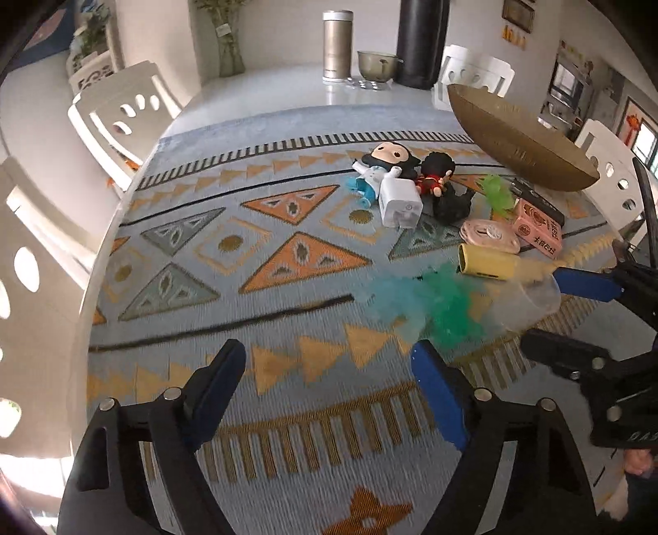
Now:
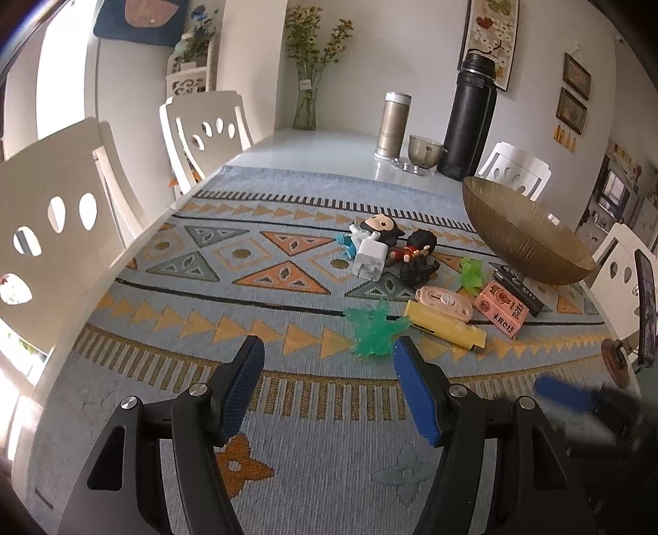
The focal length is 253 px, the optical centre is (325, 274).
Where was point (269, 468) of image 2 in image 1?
[405, 504]
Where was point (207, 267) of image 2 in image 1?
[195, 282]
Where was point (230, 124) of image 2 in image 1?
[152, 96]
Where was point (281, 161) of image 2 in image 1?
[225, 112]
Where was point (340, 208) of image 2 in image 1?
[322, 144]
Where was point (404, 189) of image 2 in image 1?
[376, 108]
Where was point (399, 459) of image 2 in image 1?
hidden
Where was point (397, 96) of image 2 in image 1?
[336, 14]
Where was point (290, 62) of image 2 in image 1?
[201, 12]
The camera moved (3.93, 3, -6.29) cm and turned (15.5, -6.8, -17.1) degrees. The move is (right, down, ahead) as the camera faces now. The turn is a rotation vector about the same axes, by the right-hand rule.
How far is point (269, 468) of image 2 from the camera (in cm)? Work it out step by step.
Match in image 1: (405, 504)
Lens distortion: too large to triangulate
Estimated depth: about 10.6 cm
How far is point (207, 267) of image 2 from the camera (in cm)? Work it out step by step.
Match in image 1: (195, 282)
Lens distortion: too large to triangulate
Estimated depth: about 22.1 cm
